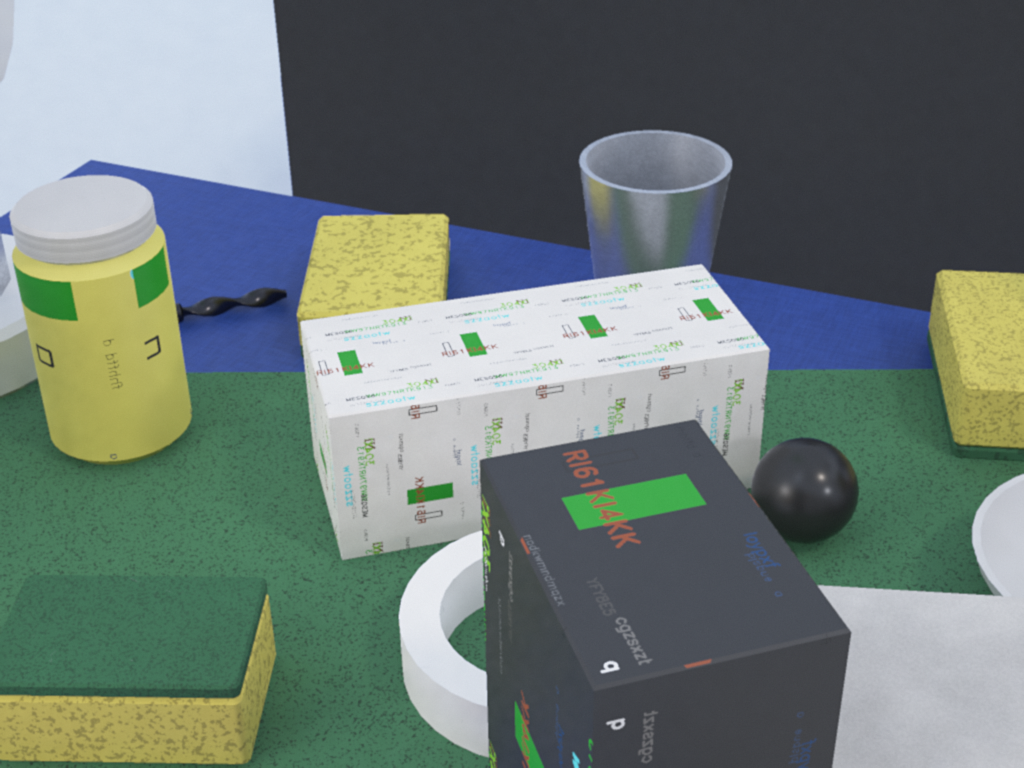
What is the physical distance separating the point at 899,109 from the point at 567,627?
71.7 cm

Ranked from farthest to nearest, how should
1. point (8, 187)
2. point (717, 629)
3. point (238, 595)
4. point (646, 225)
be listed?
point (8, 187), point (646, 225), point (238, 595), point (717, 629)

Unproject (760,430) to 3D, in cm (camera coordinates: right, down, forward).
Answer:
(10.4, 1.9, 63.0)

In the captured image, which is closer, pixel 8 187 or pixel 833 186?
pixel 833 186

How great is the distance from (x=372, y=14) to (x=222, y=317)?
0.405 m

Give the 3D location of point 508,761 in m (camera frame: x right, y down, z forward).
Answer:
(-0.001, 0.111, 0.444)

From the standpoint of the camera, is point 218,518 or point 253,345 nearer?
point 218,518

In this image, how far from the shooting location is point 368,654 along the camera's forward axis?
0.562 m

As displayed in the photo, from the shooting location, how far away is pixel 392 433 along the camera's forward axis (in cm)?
58.2

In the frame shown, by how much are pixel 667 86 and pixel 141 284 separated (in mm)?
518

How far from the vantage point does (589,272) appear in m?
0.817

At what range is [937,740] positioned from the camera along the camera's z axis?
420 mm

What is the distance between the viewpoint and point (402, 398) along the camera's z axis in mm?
580

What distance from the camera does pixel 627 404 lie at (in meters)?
0.604

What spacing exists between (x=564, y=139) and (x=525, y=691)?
2.425 ft

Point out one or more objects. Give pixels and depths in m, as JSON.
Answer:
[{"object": "cup", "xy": [651, 216], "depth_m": 0.707}]

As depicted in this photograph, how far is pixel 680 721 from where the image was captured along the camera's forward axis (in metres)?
0.350

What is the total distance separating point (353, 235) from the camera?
2.623 ft
